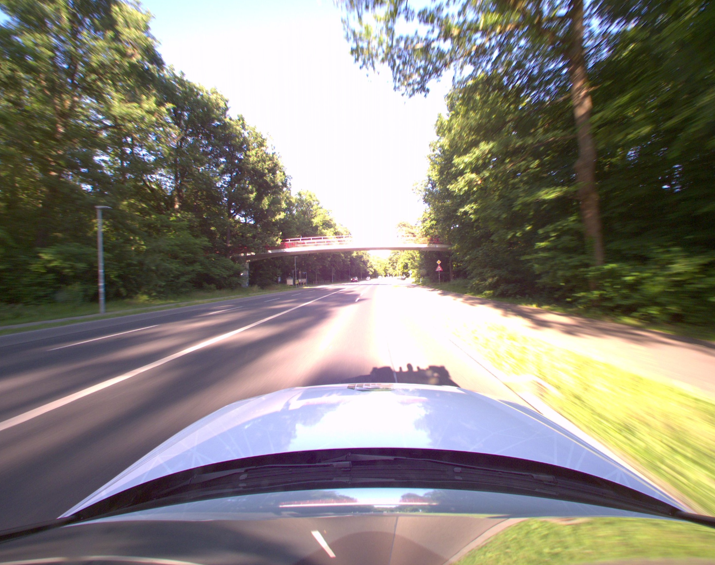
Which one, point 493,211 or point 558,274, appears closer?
point 558,274

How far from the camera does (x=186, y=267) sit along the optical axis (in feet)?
80.6

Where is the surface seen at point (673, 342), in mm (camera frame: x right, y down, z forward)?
(6584, 1231, 5695)

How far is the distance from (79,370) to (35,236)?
25.6 meters

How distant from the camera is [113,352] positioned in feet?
20.2

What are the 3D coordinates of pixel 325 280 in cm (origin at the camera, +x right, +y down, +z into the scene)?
(-836, -59, 7573)

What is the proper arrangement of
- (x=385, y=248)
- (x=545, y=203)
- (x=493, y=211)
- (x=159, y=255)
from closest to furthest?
(x=545, y=203) < (x=493, y=211) < (x=159, y=255) < (x=385, y=248)

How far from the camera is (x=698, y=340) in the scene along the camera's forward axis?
5.73 meters

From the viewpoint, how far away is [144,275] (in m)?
20.0

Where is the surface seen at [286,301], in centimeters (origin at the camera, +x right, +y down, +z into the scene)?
(-457, 120, 1849)

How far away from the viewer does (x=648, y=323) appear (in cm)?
739

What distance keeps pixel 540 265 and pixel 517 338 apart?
26.4 feet

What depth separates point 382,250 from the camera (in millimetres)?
41545

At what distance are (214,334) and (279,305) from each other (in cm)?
788

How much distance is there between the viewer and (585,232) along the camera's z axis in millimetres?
9290

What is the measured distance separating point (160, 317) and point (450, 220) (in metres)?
19.1

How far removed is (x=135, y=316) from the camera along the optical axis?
38.9 ft

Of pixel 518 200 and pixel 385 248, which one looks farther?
pixel 385 248

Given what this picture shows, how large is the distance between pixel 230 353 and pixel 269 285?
129ft

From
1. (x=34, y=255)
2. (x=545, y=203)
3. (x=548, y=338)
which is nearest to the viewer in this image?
(x=548, y=338)

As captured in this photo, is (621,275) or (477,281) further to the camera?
(477,281)

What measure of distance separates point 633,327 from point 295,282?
193 feet

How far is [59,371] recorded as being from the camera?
197 inches
